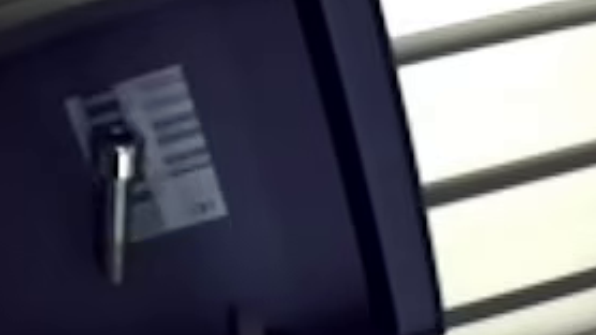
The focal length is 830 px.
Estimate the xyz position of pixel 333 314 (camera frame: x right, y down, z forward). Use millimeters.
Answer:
(12, 49, 272)

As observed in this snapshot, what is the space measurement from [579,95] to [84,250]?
0.556 ft

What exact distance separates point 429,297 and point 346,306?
0.034m

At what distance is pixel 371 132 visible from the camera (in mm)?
226

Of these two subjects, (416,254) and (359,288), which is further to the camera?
(359,288)

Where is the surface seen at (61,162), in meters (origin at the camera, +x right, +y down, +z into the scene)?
(-0.071, -0.002, 0.241)

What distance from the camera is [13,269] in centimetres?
25.2

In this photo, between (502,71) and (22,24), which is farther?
(502,71)

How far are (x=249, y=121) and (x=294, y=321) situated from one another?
0.235 ft

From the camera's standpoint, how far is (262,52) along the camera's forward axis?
0.776 ft

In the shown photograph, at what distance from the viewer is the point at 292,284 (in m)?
0.266

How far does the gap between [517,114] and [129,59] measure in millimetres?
124

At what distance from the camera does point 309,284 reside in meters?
0.267

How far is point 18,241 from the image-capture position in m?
0.249

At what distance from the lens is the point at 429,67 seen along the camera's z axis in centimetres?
25.3

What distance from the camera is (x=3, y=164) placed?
0.239 metres

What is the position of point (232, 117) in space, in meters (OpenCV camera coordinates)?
(-0.019, -0.015, 0.243)

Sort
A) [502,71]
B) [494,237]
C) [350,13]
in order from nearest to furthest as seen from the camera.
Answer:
[350,13] < [502,71] < [494,237]

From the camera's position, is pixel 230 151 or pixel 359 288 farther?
pixel 359 288

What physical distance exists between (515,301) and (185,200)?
129 millimetres

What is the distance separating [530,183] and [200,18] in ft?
0.407

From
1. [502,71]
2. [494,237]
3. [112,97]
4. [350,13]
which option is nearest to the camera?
[350,13]

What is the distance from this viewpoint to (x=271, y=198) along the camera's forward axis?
254 mm
